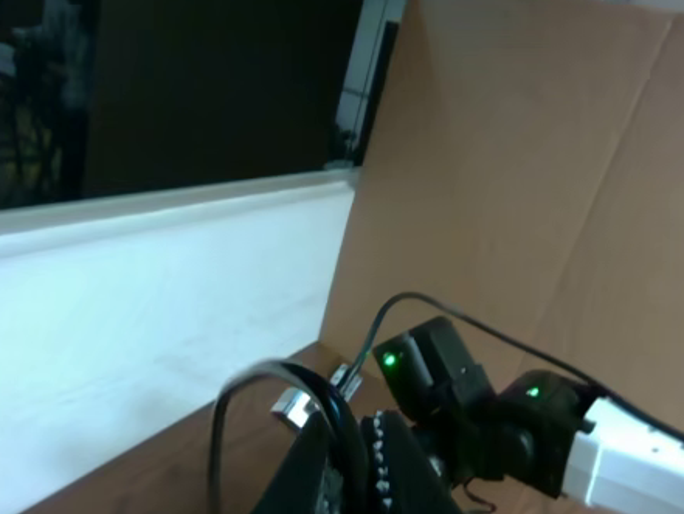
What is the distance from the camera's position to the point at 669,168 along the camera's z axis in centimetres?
72.3

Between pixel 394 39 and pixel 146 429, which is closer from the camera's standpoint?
pixel 146 429

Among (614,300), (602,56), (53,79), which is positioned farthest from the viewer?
(614,300)

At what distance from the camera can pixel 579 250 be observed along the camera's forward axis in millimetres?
809

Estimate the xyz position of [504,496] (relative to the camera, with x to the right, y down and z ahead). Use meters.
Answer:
(0.278, 0.407, 0.845)

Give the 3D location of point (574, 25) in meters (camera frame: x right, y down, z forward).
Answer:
(0.352, -0.350, 0.748)

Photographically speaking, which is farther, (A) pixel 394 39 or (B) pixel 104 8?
(A) pixel 394 39

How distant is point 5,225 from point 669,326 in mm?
889

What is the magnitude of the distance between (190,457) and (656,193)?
0.81 m

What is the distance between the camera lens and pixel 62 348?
58.1 cm

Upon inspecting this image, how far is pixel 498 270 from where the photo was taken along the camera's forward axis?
34.79 inches

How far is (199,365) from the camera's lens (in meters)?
0.81

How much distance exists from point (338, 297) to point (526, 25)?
2.006 feet

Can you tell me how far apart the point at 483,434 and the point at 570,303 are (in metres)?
0.55

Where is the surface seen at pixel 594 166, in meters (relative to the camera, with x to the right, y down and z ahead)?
(0.395, -0.141, 0.774)

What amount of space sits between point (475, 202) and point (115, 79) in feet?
1.92

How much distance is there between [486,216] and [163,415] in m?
0.62

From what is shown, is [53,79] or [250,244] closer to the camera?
[53,79]

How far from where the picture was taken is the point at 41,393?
1.907 ft

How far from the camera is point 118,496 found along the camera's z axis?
675mm

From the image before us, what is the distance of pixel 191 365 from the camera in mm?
791

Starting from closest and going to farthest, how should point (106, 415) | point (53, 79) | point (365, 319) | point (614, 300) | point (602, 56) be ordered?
point (53, 79)
point (106, 415)
point (602, 56)
point (614, 300)
point (365, 319)

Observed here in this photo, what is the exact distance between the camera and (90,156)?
630mm
